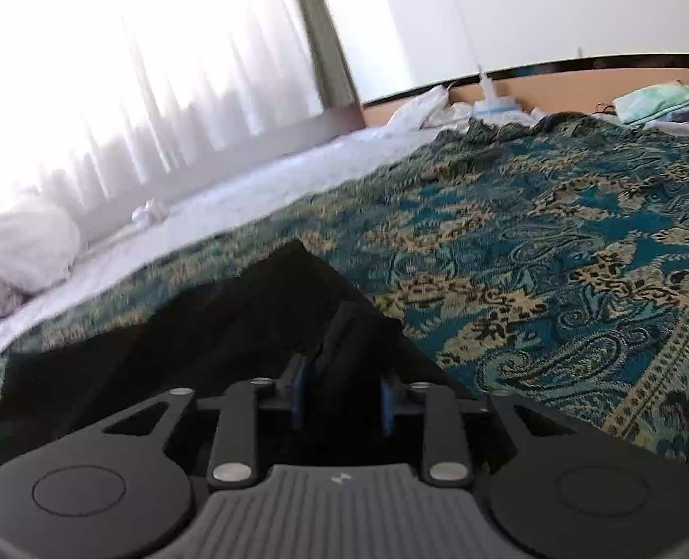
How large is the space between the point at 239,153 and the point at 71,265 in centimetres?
96.0

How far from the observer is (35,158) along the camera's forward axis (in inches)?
48.54

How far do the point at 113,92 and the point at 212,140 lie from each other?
563 millimetres

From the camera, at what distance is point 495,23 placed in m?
0.85

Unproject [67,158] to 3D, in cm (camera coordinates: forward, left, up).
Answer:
(131.6, 128.5, 56.3)

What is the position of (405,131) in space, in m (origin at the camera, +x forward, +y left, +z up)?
(1.042, -0.181, 0.442)

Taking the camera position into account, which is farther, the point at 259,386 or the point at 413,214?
the point at 413,214

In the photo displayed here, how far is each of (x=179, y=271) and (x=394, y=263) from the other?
1.131 ft

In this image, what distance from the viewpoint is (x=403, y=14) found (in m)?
1.14

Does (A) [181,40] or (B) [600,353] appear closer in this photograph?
(B) [600,353]

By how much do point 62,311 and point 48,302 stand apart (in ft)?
0.91

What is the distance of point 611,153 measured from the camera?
370 mm

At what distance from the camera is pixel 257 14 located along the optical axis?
151.0 centimetres

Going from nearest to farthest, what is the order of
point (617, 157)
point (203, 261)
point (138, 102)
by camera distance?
point (617, 157) → point (203, 261) → point (138, 102)

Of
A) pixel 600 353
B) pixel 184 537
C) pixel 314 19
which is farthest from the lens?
pixel 314 19

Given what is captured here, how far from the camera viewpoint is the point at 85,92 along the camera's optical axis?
1.25m

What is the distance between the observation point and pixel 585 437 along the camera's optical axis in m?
0.06

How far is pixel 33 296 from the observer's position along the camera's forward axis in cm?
86.3

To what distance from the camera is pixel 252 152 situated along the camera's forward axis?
1714 millimetres

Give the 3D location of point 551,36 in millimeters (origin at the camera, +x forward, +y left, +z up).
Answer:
(720, -553, 647)

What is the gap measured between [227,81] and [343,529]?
6.245 feet

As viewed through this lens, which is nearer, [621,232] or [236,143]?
[621,232]

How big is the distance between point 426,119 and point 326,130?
897 millimetres
